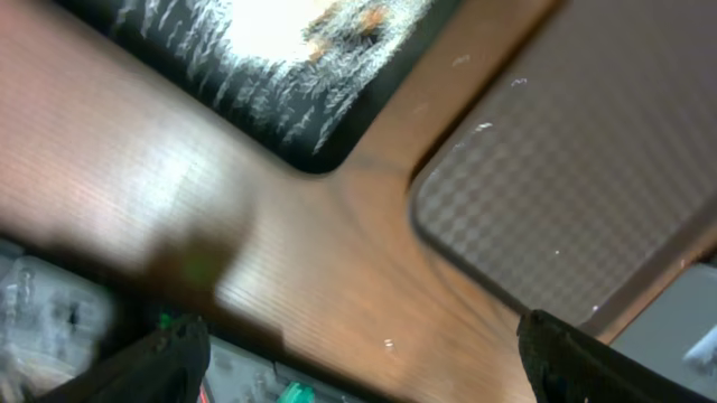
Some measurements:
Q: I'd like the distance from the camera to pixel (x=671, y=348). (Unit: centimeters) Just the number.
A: 39.4
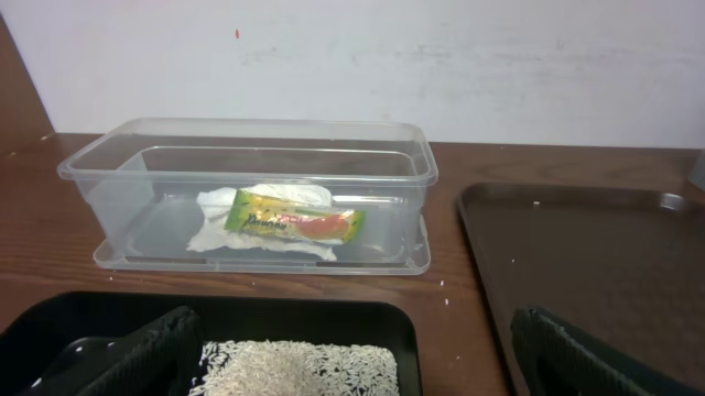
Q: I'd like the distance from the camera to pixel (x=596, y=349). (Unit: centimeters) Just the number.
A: 6.7
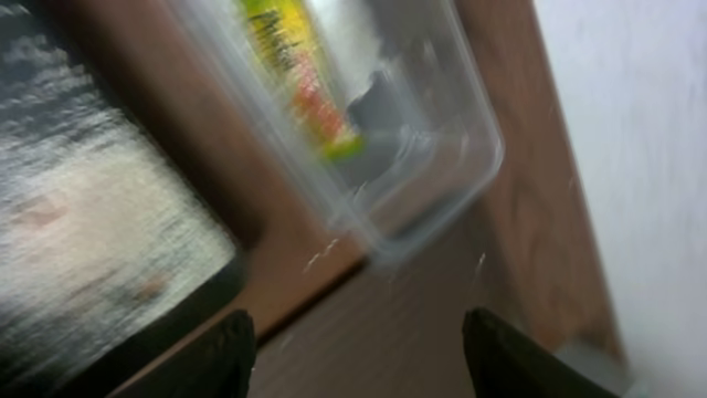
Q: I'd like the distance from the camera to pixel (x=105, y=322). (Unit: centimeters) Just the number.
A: 26.8
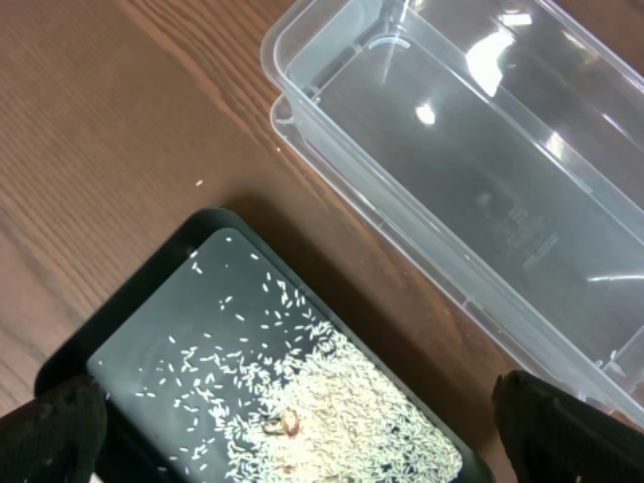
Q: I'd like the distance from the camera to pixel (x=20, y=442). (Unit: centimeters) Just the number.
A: 6.5
